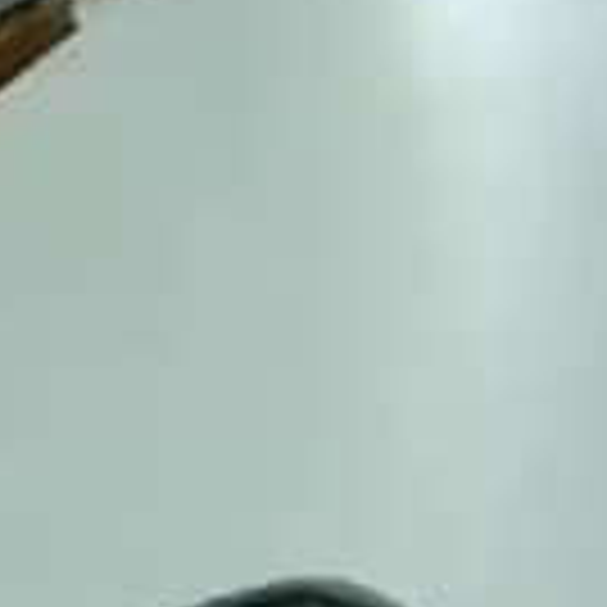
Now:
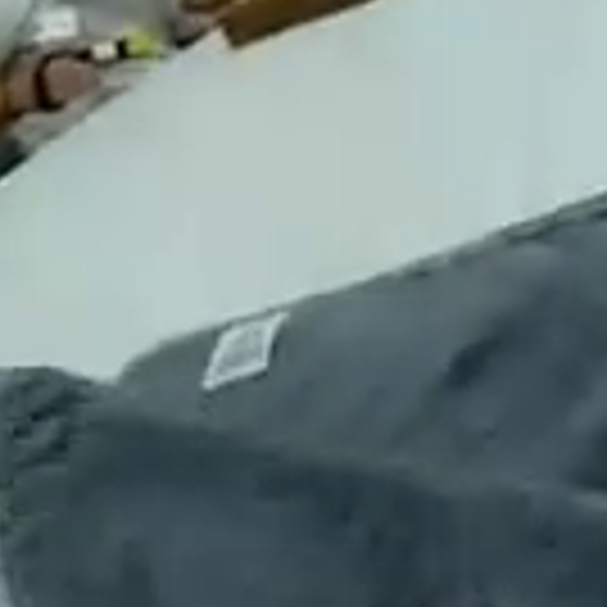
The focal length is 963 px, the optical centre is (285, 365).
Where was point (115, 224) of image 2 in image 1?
out of view
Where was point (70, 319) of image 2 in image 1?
out of view
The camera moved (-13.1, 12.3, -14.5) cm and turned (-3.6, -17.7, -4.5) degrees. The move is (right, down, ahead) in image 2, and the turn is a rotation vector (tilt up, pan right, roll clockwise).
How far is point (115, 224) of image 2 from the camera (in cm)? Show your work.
Same point in image 1: out of view, so can't triangulate
Estimated depth ≈ 72.2 cm
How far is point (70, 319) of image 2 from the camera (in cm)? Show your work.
Same point in image 1: out of view, so can't triangulate
Estimated depth ≈ 56.6 cm
